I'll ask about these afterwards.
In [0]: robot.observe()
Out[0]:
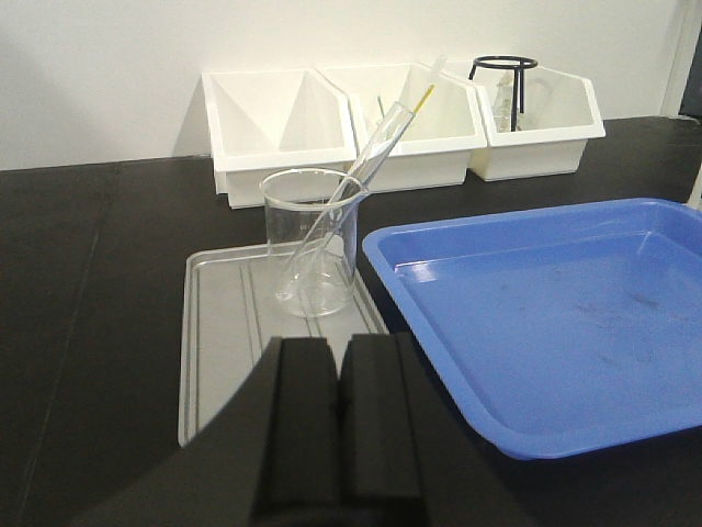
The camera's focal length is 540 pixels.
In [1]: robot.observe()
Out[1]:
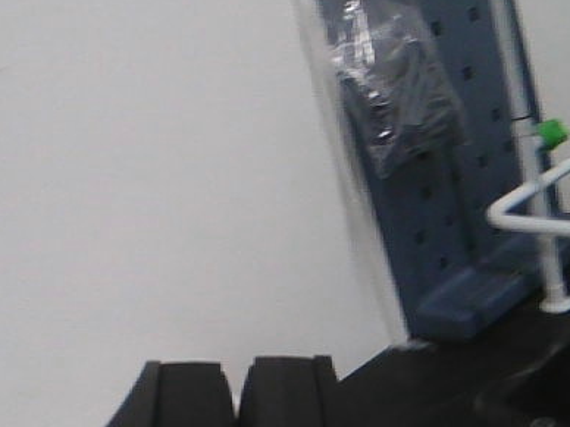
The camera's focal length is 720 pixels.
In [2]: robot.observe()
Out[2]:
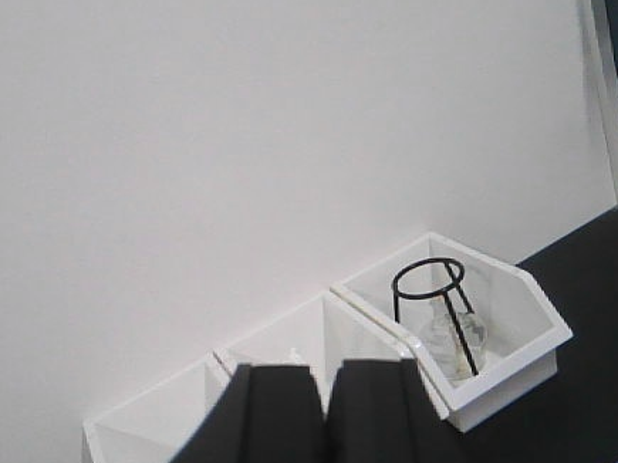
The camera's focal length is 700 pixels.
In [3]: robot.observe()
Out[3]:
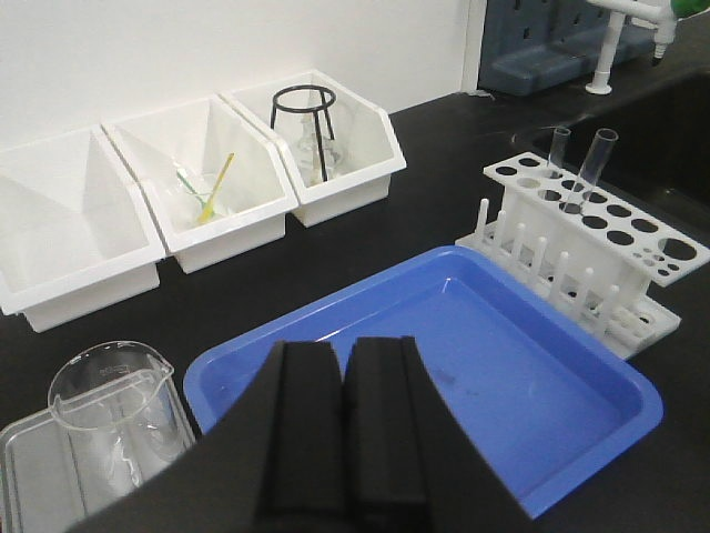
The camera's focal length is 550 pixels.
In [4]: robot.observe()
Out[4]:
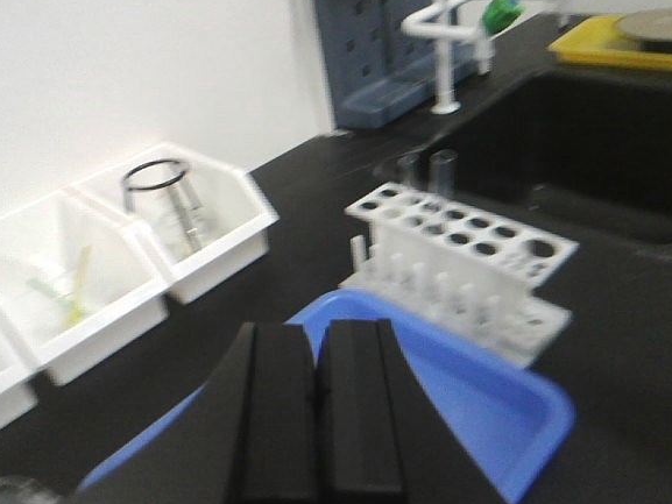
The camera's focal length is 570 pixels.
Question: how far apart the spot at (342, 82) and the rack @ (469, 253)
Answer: 23.2in.

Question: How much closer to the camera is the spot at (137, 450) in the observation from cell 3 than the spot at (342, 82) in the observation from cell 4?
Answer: 24.8in.

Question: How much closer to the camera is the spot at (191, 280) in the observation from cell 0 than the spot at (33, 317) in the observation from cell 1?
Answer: 10.4in.

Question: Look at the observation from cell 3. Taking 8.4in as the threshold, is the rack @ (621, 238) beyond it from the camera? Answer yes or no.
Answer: Yes.

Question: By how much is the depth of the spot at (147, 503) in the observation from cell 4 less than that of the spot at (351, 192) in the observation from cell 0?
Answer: 13.5in.

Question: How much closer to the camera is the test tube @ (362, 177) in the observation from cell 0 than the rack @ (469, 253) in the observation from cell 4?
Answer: 5.2in.

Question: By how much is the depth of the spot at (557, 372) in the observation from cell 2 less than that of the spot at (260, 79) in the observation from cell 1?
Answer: 6.3in.

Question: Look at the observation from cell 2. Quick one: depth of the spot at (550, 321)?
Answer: 28.3in.

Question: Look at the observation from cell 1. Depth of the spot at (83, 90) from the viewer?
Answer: 29.9in.

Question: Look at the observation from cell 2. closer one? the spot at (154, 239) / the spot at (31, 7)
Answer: The spot at (31, 7).

